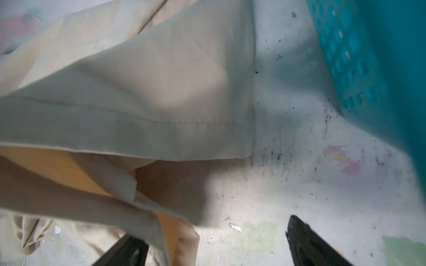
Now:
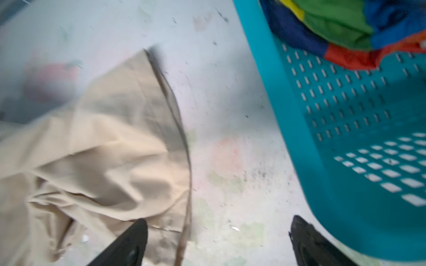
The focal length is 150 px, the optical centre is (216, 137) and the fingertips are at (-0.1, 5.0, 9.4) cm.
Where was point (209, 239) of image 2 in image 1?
[201, 240]
